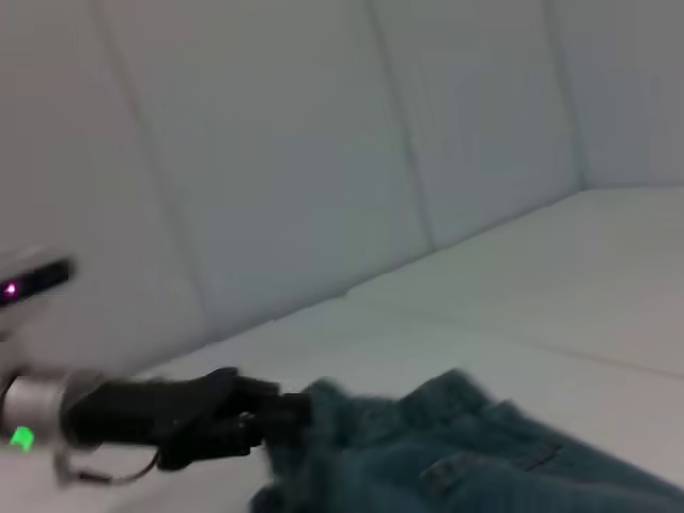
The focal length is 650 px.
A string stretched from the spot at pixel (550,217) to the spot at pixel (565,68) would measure 26.6 cm.
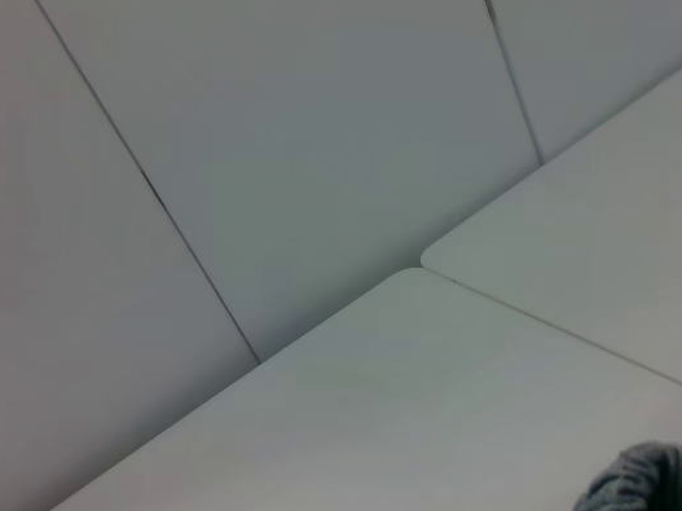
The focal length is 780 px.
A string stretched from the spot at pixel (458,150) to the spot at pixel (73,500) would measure 52.0 cm.
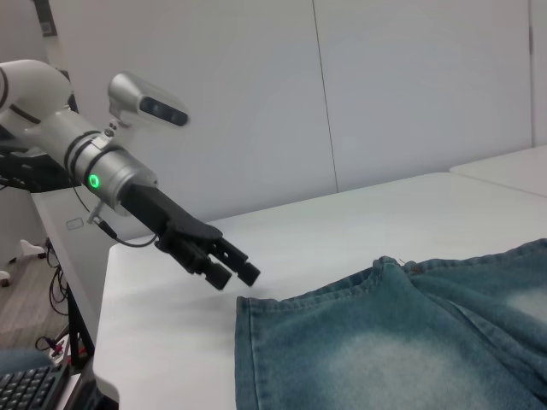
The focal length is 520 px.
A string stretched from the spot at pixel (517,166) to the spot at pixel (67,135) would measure 72.3 cm.
